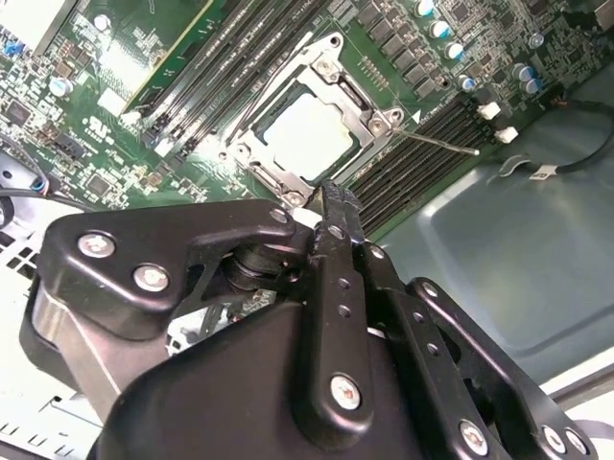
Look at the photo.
How much distance separates the camera from the thin silver lever at column 441, row 143? Answer: 234 millimetres
Which of the point at column 183, row 233 and the point at column 376, row 231 is the camera farther from? Answer: the point at column 376, row 231
Give the 3D distance separating the point at column 492, row 139 and the thin silver lever at column 441, row 143. Answer: 29 millimetres
Judging by depth only, is the point at column 492, row 139 nearer to the viewer than the point at column 575, row 310? Answer: nope
How far back from the lens is the point at column 429, row 116? Answer: 230 millimetres
Find the distance between the point at column 154, row 168 and the camera. Answer: 242 millimetres
